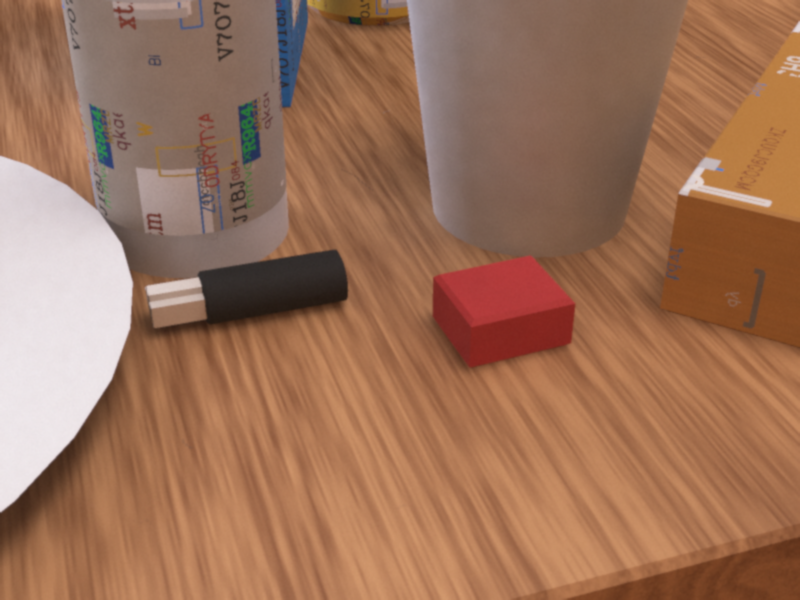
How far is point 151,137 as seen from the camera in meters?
0.314

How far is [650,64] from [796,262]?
0.069 meters

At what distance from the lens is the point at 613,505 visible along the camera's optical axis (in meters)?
0.260

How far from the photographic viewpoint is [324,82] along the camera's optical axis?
0.464 metres

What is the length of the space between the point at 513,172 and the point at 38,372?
5.68 inches

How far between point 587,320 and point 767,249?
5.3cm

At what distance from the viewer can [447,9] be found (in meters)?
0.310

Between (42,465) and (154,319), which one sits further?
(154,319)

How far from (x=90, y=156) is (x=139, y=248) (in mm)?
30

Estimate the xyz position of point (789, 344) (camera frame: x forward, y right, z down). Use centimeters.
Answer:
(31.2, 10.8, 1.2)

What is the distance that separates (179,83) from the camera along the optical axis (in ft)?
1.003

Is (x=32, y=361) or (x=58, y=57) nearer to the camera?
(x=32, y=361)

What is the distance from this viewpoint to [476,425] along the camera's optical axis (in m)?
0.284

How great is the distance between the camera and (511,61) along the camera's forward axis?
0.308 metres

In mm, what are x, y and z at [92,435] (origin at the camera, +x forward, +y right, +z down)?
(280, -76, 34)

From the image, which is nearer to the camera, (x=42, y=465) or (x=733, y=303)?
(x=42, y=465)

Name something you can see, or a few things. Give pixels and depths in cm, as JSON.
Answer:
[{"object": "plug", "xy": [250, 290], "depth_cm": 31.5}]

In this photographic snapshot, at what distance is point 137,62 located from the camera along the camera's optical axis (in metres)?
0.302
